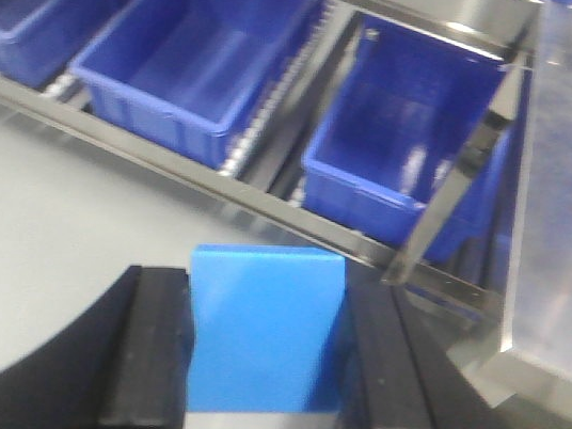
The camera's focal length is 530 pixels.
Input: The grey floor at (22, 257) — depth? Roughly is fine. Say it as you would aloud.
Output: One hundred eleven centimetres
Input: Is the point at (400, 83) in excess of 100 centimetres from the lens? Write 1 for yes and 0 for no.
Output: 1
Input: i need the depth for the light-blue cube at (264, 342)
Roughly is fine. Say it as you would aloud.
Output: Twelve centimetres
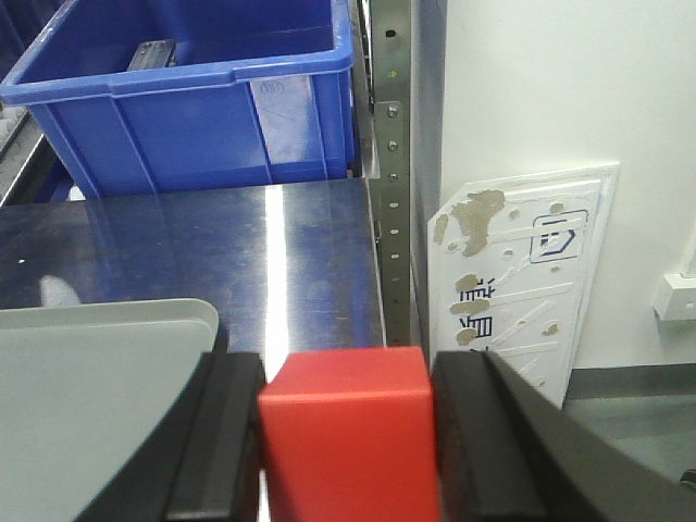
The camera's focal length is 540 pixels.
Input: The red block at (348, 446) — depth? Roughly is fine. Say it as you would aloud.
Output: Ten centimetres
Input: Is the point at (65, 346) in excess of 20 centimetres from the lens? Write 1 for yes and 0 for no.
Output: 1
Input: i need the depth for the point at (561, 92)
Roughly is fine. Say it as you would aloud.
Output: Seventy-seven centimetres
